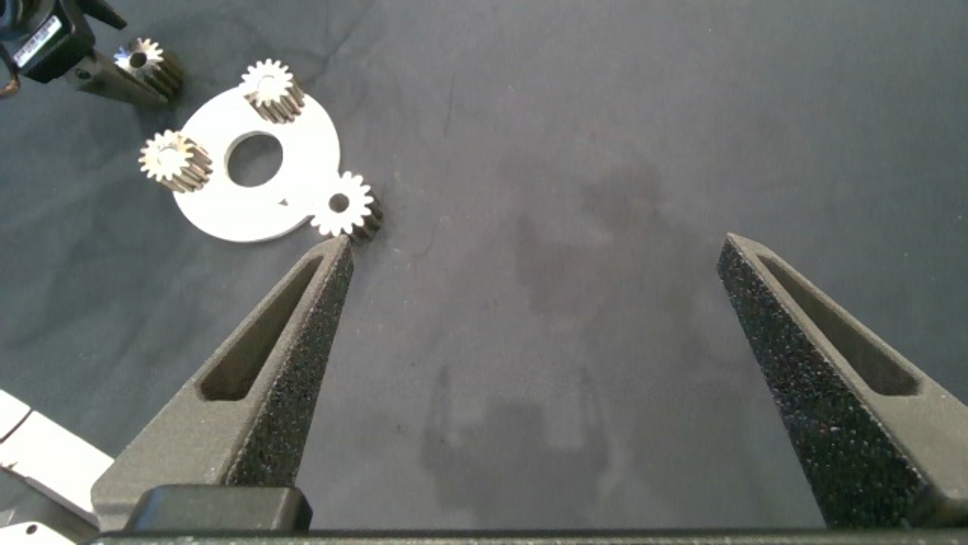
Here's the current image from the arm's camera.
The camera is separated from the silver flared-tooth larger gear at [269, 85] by 38.6 cm.
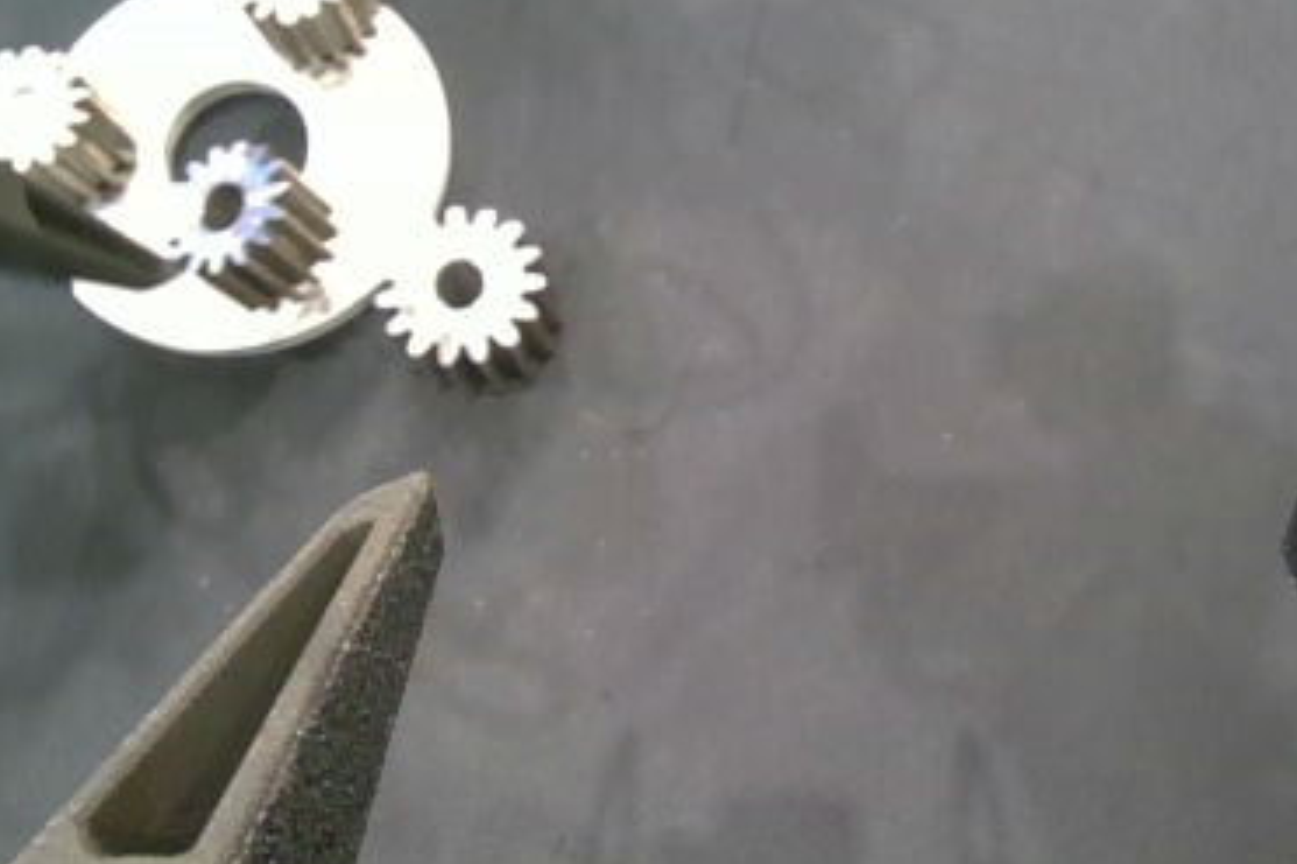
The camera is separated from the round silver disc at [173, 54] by 37.6 cm.
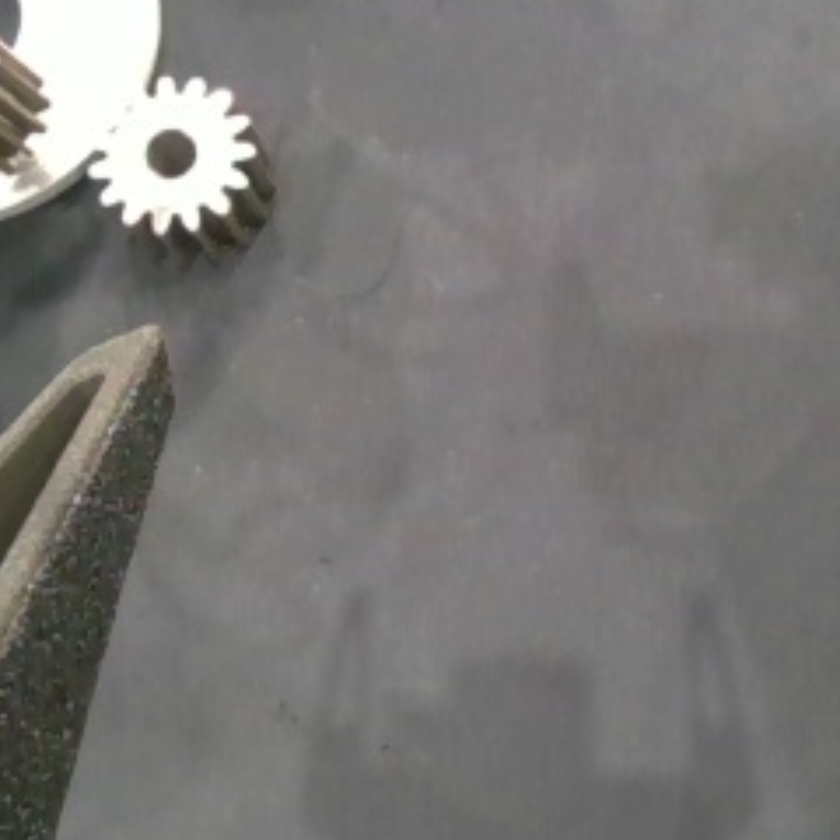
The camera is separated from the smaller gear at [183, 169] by 36.5 cm.
